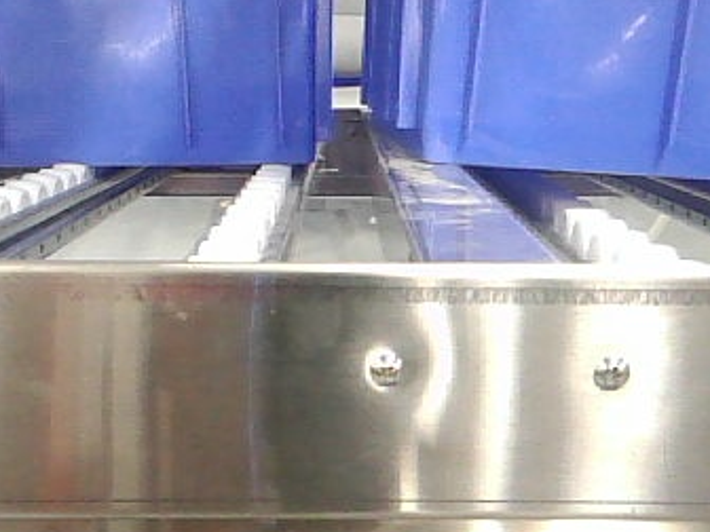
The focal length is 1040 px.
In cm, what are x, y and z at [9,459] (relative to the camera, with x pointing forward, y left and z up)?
(26.5, 8.8, -5.0)

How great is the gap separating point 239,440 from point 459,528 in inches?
2.43

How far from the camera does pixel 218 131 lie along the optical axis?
2.492 feet

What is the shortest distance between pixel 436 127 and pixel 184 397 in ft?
1.062

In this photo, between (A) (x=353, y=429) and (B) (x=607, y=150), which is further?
(B) (x=607, y=150)

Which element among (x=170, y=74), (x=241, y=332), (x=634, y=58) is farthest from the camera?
(x=170, y=74)

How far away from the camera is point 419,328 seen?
0.260m

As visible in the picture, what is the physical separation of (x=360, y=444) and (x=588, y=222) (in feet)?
0.765

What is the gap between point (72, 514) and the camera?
268mm

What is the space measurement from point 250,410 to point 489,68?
32.0cm

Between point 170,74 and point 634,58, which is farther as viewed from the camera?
point 170,74

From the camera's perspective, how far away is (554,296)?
0.259 meters

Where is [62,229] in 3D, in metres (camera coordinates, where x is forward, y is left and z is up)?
(0.655, 0.184, 0.023)

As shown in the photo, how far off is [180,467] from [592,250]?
0.228m

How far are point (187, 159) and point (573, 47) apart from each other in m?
0.350

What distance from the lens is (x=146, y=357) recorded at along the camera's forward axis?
0.261 metres

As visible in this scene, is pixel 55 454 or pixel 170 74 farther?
pixel 170 74

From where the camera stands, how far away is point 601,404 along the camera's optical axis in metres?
0.266

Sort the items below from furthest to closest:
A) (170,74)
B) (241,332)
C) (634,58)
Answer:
(170,74) → (634,58) → (241,332)

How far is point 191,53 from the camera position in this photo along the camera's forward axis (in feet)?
2.478

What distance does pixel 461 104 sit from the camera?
1.796 ft

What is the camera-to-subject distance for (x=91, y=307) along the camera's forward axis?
0.843 ft

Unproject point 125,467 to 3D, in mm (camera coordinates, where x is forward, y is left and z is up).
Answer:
(267, 59, -52)
